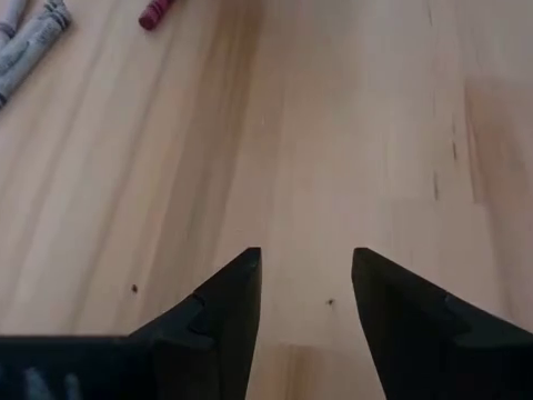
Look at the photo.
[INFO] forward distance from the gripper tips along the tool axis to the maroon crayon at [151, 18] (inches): 5.2
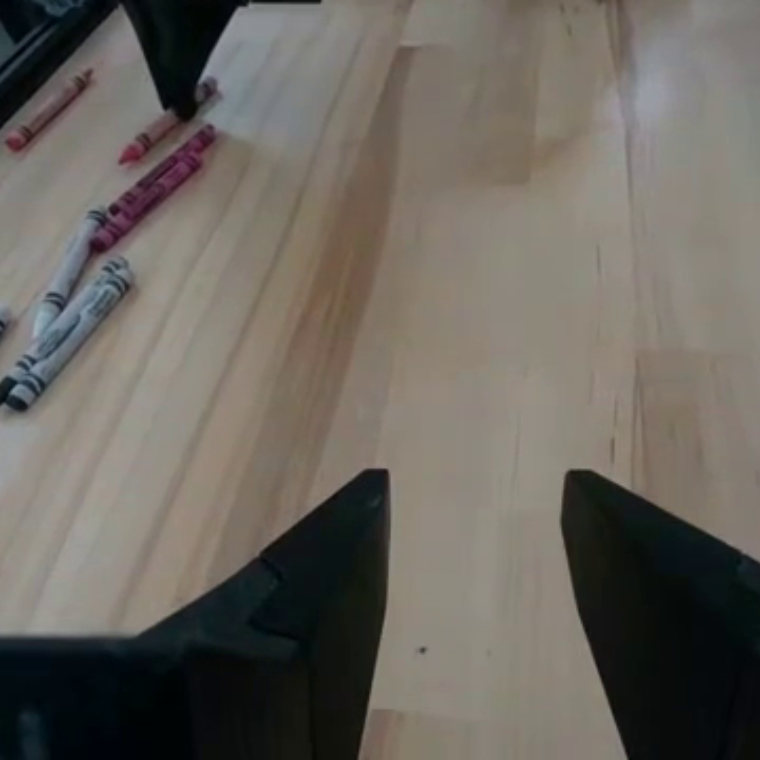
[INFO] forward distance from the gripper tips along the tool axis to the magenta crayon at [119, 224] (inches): 9.9
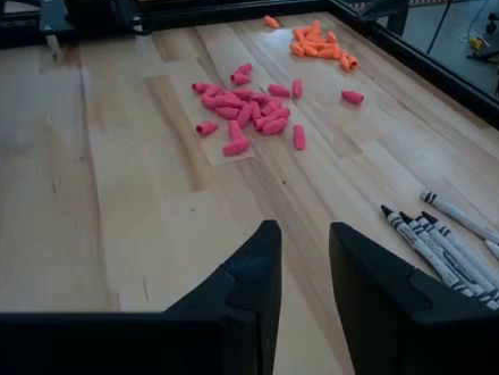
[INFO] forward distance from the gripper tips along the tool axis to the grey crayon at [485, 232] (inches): 5.6
